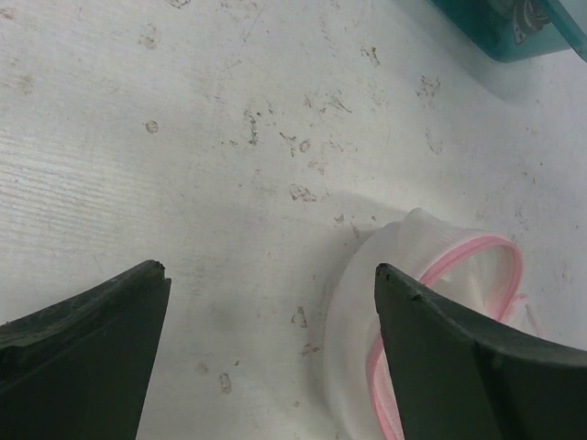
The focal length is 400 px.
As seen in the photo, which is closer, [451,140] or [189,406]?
[189,406]

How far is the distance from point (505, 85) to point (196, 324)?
402 mm

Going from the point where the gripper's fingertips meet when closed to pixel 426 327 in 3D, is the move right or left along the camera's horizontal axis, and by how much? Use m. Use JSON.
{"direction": "right", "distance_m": 0.041}

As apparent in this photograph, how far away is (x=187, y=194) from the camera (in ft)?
0.707

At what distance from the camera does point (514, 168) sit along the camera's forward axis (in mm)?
420

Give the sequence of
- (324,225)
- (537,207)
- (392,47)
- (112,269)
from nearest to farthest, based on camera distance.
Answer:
(112,269), (324,225), (392,47), (537,207)

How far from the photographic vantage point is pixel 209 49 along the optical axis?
0.758 feet

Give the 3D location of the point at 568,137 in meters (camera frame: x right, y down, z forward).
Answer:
(0.346, -0.104, 0.506)

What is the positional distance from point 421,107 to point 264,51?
15.4 centimetres

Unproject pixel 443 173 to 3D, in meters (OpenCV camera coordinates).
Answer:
(0.130, -0.040, 0.349)

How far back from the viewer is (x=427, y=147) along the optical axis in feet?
1.115

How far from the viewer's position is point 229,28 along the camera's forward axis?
0.787 feet

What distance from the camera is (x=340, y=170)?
0.281 m

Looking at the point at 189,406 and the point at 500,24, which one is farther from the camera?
the point at 500,24

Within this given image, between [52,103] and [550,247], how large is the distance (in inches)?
19.38

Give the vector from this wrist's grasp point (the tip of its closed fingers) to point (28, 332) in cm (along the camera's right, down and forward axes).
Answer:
(-4.5, 0.4, -7.0)

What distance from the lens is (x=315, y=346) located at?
0.255 metres

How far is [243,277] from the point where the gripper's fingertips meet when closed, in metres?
0.085

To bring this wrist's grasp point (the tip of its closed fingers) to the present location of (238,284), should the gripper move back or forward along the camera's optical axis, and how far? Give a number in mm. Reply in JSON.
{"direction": "forward", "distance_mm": 78}

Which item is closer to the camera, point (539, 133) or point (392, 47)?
point (392, 47)

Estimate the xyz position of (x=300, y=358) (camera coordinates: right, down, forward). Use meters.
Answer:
(0.004, 0.087, 0.247)

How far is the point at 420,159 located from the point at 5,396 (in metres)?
0.320

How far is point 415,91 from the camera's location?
0.338m

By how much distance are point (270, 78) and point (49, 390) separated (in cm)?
22.0

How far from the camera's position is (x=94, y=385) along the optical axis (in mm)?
91

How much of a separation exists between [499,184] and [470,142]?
0.058 m

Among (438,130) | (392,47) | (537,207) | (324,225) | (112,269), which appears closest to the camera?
(112,269)
